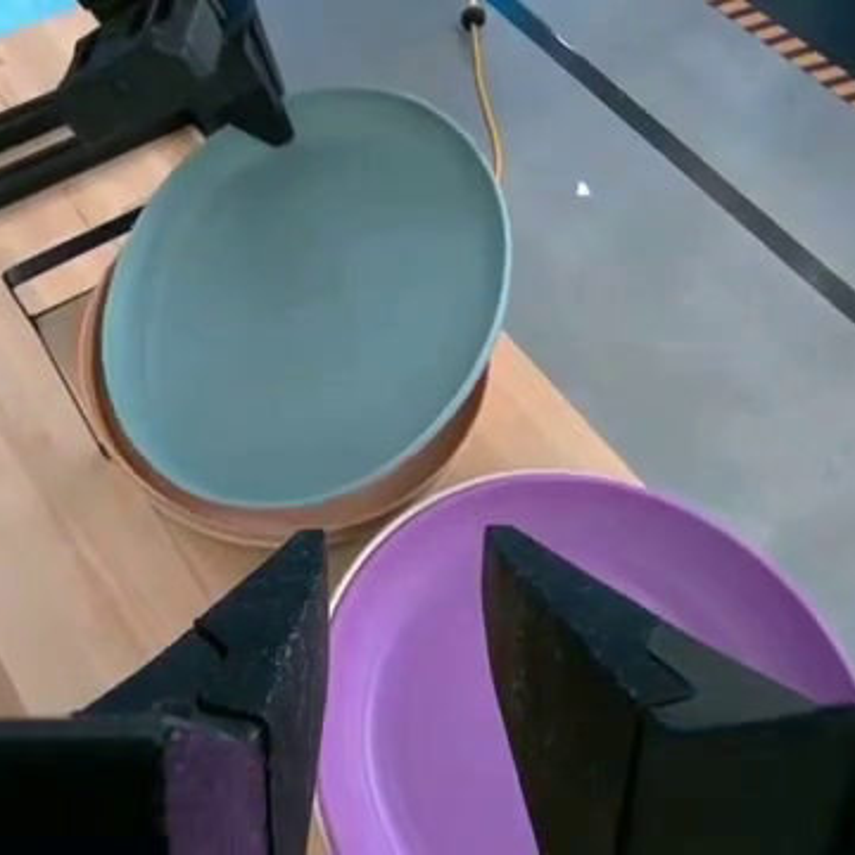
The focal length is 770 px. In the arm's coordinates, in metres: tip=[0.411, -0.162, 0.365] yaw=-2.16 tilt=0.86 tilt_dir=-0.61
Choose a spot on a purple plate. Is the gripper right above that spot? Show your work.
Purple plate: pixel (414, 775)
Spot straight below the gripper: (353, 734)
Error right in the image ≈ 0.022 m
Error up in the image ≈ -0.013 m
Image right, in the arm's axes = (cos(yaw), sin(yaw)) = (cos(-2.16), sin(-2.16)) = (-0.556, -0.831)
Image up, in the arm's axes = (-sin(yaw), cos(yaw)) = (0.831, -0.556)
Move = error right × image right + error up × image up = 0.022 × (-0.556, -0.831) + (-0.013) × (0.831, -0.556) = (-0.023, -0.011) m
New position = tip + move = (0.411, -0.162) + (-0.023, -0.011) = (0.388, -0.173) m
Distance to move = √((-0.023)² + (-0.011)²) = 0.025 m
Lined up (within 0.02 m)? 0.025 ≥ 0.02, so no
